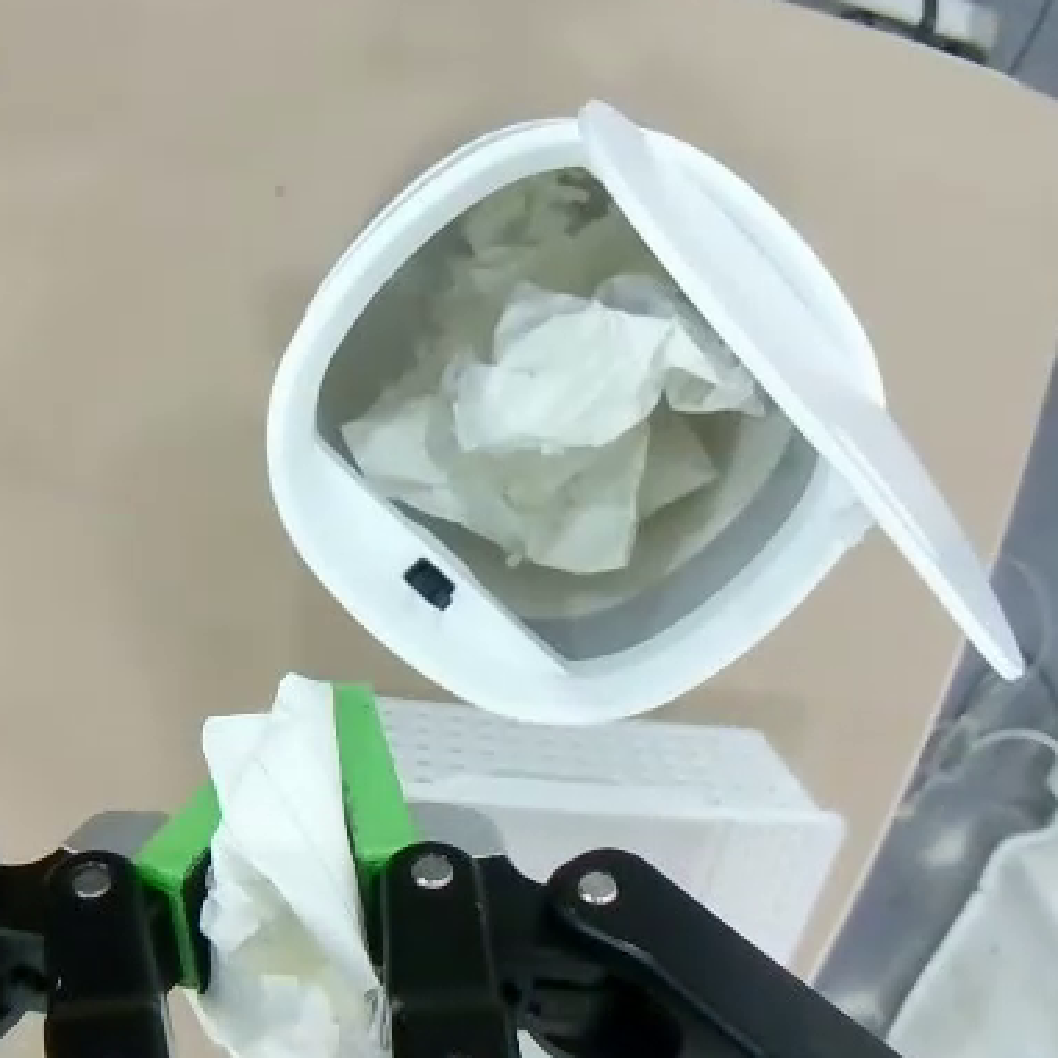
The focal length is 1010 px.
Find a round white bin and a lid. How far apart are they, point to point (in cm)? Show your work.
Round white bin: at (529, 642), depth ~ 24.2 cm
Lid: at (756, 337), depth ~ 11.3 cm
Offset across the image ~ 5.3 cm
Depth offset = 24.2 - 11.3 = 12.9 cm
Distance = sqrt(offset across the image**2 + depth offset**2) = sqrt(5.3**2 + 12.9**2) = 13.9 cm
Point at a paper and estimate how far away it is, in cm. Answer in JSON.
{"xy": [292, 1006], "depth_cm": 11.1}
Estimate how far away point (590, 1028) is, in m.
0.101
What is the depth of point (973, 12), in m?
1.050
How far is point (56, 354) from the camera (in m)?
0.348
